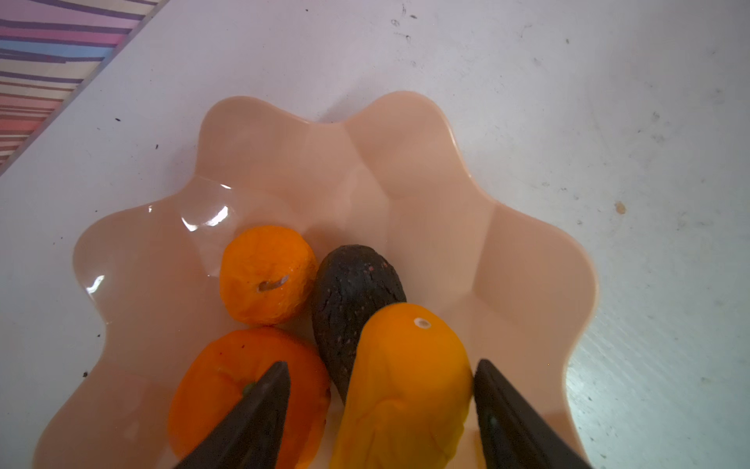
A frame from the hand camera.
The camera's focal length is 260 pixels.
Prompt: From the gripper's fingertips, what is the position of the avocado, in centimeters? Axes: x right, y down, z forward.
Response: (-1.1, -2.4, 2.9)

